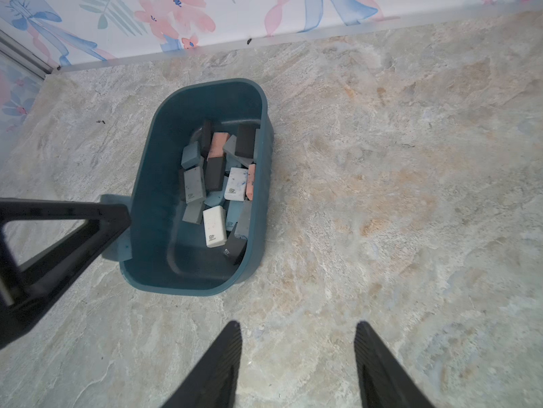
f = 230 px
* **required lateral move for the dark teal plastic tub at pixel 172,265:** left
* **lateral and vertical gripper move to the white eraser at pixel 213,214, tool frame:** 0.111 m to the left; 0.054 m down
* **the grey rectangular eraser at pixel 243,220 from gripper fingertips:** 0.189 m
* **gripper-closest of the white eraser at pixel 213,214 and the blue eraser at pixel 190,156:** the white eraser
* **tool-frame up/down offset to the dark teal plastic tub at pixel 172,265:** 0.116 m down
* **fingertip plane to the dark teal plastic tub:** 0.174 m
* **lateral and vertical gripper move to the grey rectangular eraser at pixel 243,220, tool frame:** 0.068 m to the left; 0.048 m down
